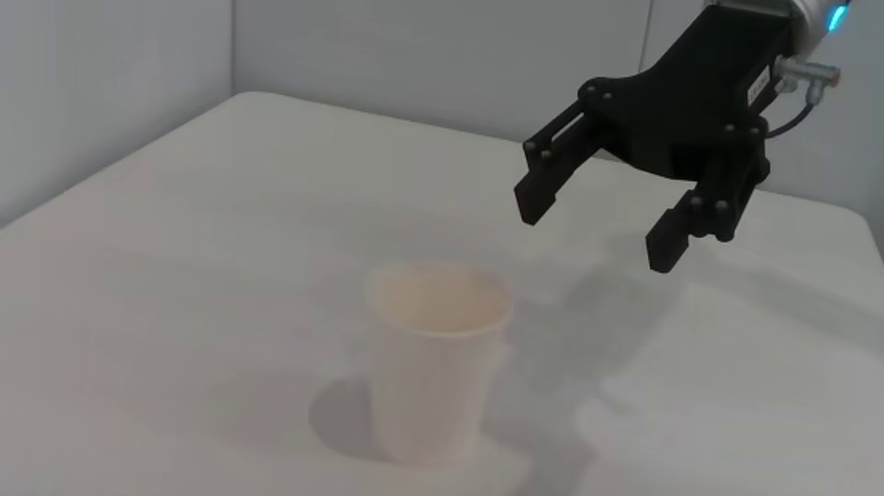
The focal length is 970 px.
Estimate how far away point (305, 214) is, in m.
0.72
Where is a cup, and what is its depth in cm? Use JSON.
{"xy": [435, 361], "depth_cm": 44.6}
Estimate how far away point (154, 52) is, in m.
0.81
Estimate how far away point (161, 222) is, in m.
0.68
